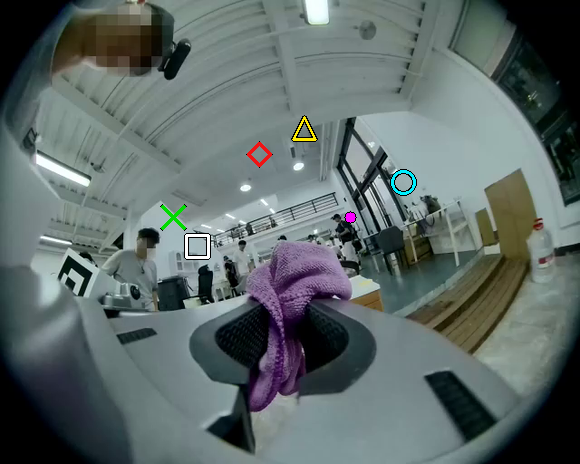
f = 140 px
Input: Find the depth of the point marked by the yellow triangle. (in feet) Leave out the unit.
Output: 5.4
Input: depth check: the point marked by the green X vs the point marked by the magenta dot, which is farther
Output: point marked by the magenta dot
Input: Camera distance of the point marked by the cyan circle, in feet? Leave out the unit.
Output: 8.9
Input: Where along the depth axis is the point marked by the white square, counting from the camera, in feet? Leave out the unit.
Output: 15.1
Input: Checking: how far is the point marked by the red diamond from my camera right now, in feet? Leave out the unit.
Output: 16.4
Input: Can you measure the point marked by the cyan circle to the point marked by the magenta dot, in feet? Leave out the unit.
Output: 10.7
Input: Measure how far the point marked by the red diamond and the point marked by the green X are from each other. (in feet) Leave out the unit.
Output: 12.9
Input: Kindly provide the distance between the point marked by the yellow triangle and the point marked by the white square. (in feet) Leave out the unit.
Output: 16.9
